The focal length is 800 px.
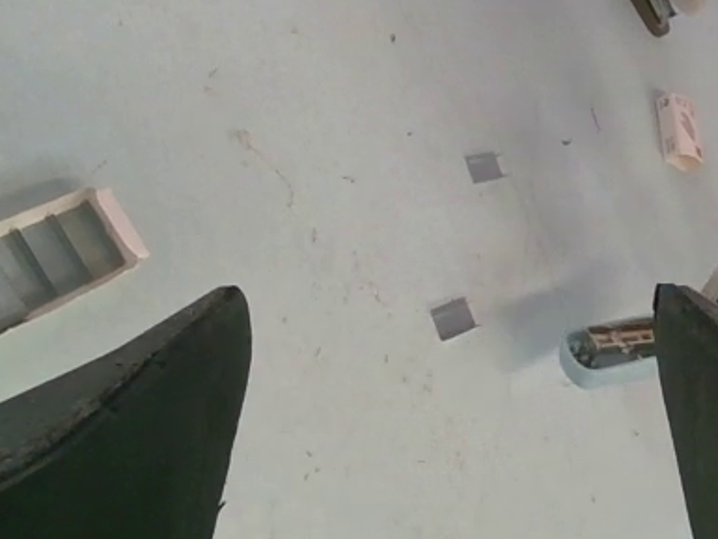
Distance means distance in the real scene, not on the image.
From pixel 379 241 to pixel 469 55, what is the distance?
15.1 cm

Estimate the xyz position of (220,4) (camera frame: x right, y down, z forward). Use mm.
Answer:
(-61, -118, 359)

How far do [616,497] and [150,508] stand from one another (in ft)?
1.223

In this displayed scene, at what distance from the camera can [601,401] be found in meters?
0.443

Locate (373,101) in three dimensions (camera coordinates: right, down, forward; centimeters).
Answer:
(0.8, -8.5, 40.1)

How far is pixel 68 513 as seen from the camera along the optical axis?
86 millimetres

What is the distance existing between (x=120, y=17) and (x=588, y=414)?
0.304 metres

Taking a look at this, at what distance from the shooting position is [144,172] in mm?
314

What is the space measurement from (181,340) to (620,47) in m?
0.544

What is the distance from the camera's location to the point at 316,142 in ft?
1.214

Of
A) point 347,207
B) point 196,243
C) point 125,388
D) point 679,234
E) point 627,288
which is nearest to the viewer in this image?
point 125,388

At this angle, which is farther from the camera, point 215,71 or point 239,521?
point 215,71

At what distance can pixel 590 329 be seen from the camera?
0.379 meters

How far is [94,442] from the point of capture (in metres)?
0.091

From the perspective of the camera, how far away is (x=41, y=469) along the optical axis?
0.264 feet

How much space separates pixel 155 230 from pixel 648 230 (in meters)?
0.350

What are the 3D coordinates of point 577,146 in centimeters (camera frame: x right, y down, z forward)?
(14.2, -8.0, 50.4)

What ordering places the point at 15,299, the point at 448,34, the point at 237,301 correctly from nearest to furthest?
the point at 237,301
the point at 15,299
the point at 448,34

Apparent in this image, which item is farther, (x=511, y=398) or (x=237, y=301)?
(x=511, y=398)

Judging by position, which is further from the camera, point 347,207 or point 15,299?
point 347,207

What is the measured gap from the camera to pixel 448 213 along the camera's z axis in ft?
1.348

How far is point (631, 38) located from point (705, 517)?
1.808 ft

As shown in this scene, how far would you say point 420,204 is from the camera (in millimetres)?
400
